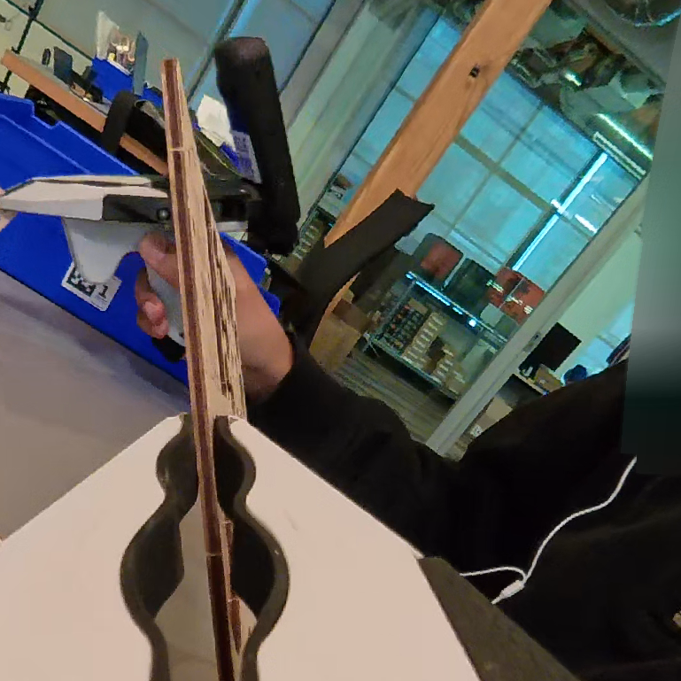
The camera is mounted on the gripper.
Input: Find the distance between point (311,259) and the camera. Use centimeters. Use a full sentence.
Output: The range from the camera to point (311,259) is 266 cm.
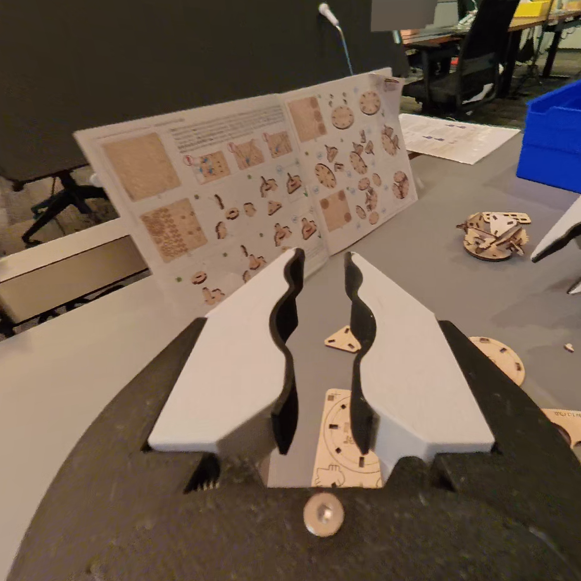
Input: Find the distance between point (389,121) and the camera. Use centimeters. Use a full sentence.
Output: The range from the camera to point (389,121) is 41 cm.
